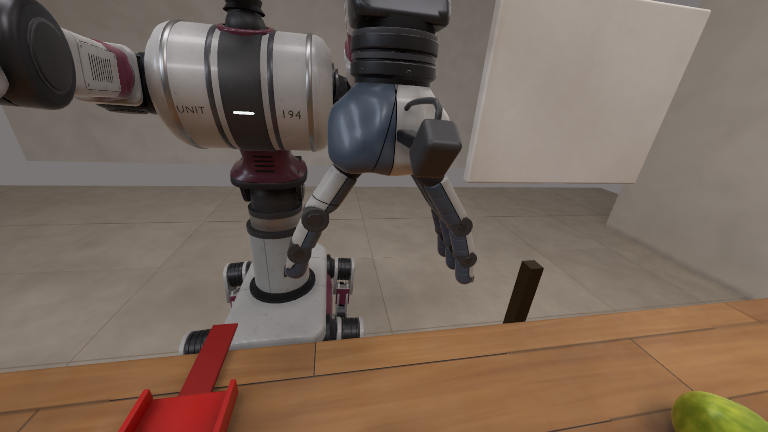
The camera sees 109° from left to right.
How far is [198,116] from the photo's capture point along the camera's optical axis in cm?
49.7

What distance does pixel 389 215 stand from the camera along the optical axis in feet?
9.25

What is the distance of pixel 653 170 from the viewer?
245.3 cm

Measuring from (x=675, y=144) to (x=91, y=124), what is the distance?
21.246 feet

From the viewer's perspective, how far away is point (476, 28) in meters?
4.04

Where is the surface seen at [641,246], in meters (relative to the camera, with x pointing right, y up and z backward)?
(2.342, -0.277, -2.530)

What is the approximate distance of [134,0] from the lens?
129.16 inches

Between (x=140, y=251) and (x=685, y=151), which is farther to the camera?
(x=685, y=151)

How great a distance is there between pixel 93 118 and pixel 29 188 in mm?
1292

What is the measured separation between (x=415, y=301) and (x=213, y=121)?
1437 mm

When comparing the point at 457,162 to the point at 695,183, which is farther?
the point at 457,162

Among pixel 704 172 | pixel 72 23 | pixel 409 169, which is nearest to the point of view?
pixel 409 169

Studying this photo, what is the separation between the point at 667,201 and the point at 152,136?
5.91 meters

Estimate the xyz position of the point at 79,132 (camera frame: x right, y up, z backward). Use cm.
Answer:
(-406.0, 111.3, -371.0)

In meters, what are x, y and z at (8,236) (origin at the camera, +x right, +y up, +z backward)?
(-2.749, -0.150, -2.036)

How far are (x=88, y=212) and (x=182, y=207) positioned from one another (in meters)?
0.71

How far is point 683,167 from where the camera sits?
88.37 inches

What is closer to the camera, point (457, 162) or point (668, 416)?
point (668, 416)

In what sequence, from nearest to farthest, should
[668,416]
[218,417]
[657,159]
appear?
[218,417] → [668,416] → [657,159]

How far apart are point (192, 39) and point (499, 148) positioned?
0.62 metres

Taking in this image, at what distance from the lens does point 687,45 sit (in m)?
0.60

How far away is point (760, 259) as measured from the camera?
1.85m

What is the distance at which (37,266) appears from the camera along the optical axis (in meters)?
1.75
